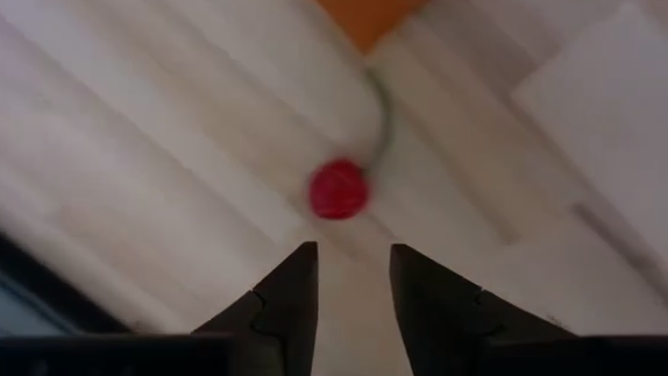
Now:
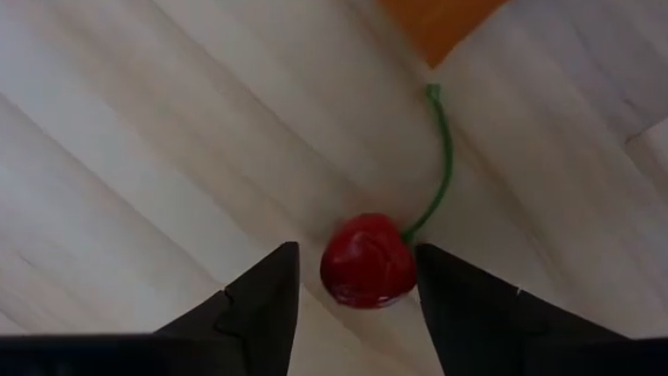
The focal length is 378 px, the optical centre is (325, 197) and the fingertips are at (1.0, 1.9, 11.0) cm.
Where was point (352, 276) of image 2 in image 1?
[328, 201]
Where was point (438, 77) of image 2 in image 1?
[370, 62]
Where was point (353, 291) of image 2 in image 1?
[329, 209]
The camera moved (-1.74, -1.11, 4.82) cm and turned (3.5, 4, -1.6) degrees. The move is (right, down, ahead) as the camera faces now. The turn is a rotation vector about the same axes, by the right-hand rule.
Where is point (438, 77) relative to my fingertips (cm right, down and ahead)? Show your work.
Same point in image 1: (370, 62)
Lens distortion: small
Corrected for the turn = (370, 62) rotated by (-3.5, -4, 1.6) degrees = (346, 89)
Shift in x = 346 − 438 = -92 px
Pixels from centre = 346 − 325 = 21 px
Depth = (focal length × move right − pixels from centre × move ahead) ÷ shift = (378 × (-1.74) − 21 × 4.82) ÷ (-92) = (-657.72 − 101.22) ÷ (-92) = -758.94 ÷ (-92) = 8.2 cm
Right of the camera = (x − centre x) × depth ÷ focal length = (438 − 325) × 8.2 ÷ 378 = 2.5 cm
Down from the camera = (y − centre y) × depth ÷ focal length = (77 − 197) × 8.2 ÷ 378 = -2.6 cm
From the fingertips = (right, down, depth) − fingertips = (2.5, -2.6, 8.2) − (1.0, 1.9, 11.0) = (1.5, -4.5, -2.8) cm
If I closed now, would that point be between the fingertips? no
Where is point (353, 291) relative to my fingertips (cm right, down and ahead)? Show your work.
Same point in image 1: (329, 209)
Lens distortion: small
Corrected for the turn = (329, 209) rotated by (-3.5, -4, 1.6) degrees = (302, 232)
Shift in y = 232 − 291 = -59 px
Pixels from centre = 232 − 197 = 35 px
Depth = (focal length × move down − pixels from centre × move ahead) ÷ shift = (378 × (-1.11) − 35 × 4.82) ÷ (-59) = (-419.58 − 168.7) ÷ (-59) = -588.28 ÷ (-59) = 10.0 cm
Right of the camera = (x − centre x) × depth ÷ focal length = (353 − 325) × 10.0 ÷ 378 = 0.7 cm
Down from the camera = (y − centre y) × depth ÷ focal length = (291 − 197) × 10.0 ÷ 378 = 2.5 cm
From the fingertips = (right, down, depth) − fingertips = (0.7, 2.5, 10.0) − (1.0, 1.9, 11.0) = (-0.3, 0.6, -1.0) cm
If I closed now, would that point be between the fingertips? yes
